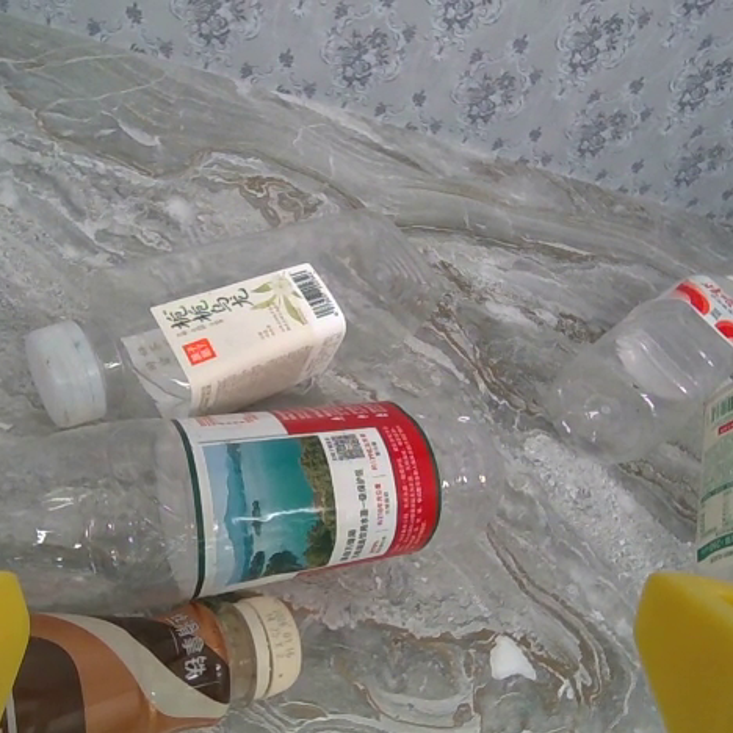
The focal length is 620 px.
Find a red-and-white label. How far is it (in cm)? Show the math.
Pixel: (324, 486)
Opposite edges: (303, 410), (322, 565)
Apparent size = sqrt((322 - 303)^2 + (565 - 410)^2) = 156 px
Actual size: about 5.6 cm
Depth = focal length * actual size / apparent size = 620 * 5.6 / 156 = 22.3 cm
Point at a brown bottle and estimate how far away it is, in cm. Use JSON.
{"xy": [105, 685], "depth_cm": 16.4}
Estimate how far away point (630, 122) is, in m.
0.544
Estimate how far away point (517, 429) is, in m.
0.341
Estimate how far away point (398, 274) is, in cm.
37.4
